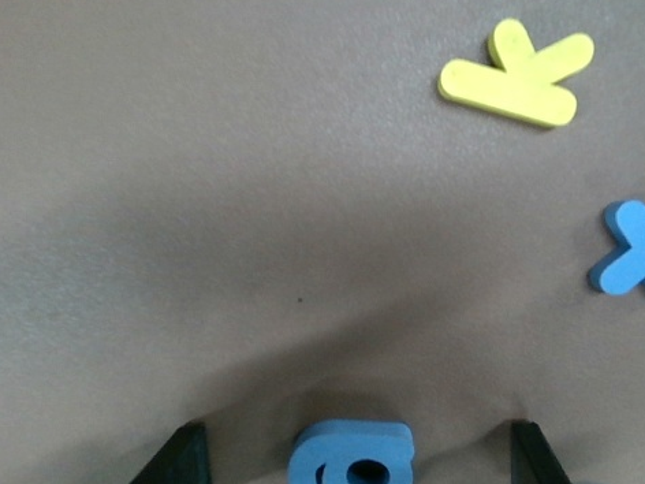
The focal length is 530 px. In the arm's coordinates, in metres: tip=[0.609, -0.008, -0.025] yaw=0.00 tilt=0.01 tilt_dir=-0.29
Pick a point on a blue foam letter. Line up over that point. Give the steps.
Blue foam letter: at (351, 468)
Going straight down, the gripper lands at: (360, 438)
Error right in the image ≈ -0.002 m
Error up in the image ≈ 0.001 m
Image right, in the arm's axes = (cos(yaw), sin(yaw)) = (cos(0.00), sin(0.00)) = (1.000, 0.000)
Image up, in the arm's axes = (-sin(yaw), cos(yaw)) = (0.000, 1.000)
Move = error right · image right + error up · image up = -0.002 · (1.000, 0.000) + 0.001 · (0.000, 1.000) = (-0.002, 0.001) m
Goal = tip + move = (0.609, -0.008) + (-0.002, 0.001) = (0.607, -0.007) m
Length of the move = √((-0.002)² + 0.001²) = 0.002 m
Lined up to begin with (within 0.02 m)? 0.002 < 0.02, so yes
